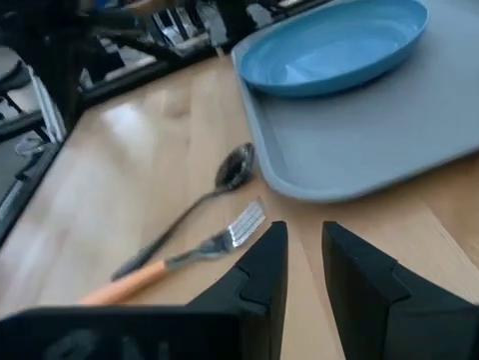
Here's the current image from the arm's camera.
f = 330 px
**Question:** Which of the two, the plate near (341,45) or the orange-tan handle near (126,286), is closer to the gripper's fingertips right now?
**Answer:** the orange-tan handle

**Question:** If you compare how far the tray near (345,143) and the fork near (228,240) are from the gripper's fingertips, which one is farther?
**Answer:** the tray

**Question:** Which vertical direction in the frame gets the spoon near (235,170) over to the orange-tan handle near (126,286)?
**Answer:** down

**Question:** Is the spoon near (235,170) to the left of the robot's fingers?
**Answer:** yes

